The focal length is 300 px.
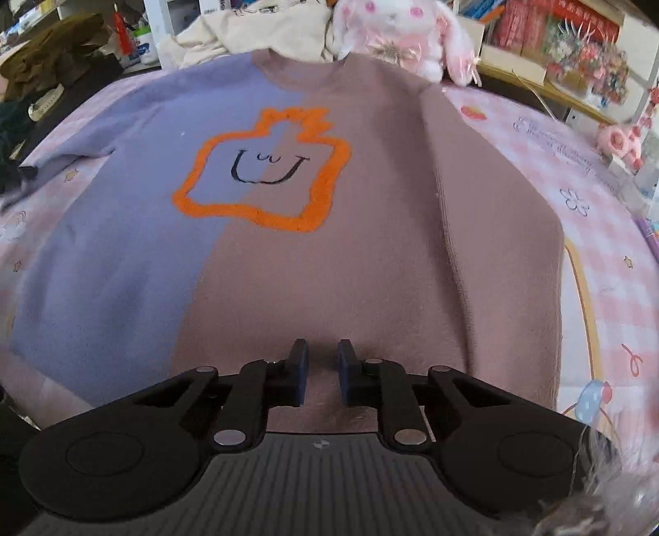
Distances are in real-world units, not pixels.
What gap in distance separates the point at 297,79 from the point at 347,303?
314 mm

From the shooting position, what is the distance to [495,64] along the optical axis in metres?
0.359

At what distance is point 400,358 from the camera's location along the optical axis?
14.5 cm

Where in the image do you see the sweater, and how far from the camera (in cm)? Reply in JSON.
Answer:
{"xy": [371, 256], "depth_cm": 18.9}

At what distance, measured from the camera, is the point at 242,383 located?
8.0 cm

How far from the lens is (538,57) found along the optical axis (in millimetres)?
332

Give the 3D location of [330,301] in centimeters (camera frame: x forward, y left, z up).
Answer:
(17.4, -0.7, -1.5)

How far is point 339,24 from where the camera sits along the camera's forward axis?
340 mm

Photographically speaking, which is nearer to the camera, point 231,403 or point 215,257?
point 231,403

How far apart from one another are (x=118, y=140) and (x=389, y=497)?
1.398 feet

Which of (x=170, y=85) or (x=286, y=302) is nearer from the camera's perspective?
(x=286, y=302)

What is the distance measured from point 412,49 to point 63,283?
1.590 ft

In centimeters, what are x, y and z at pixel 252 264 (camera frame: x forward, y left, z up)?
(19.5, 4.3, 0.7)

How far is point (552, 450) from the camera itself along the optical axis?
41mm

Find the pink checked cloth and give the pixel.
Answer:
[609, 264]

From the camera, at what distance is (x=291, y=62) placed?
337mm

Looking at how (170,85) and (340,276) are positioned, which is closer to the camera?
(340,276)

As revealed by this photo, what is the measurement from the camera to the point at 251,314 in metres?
0.173

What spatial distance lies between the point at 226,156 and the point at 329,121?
111mm
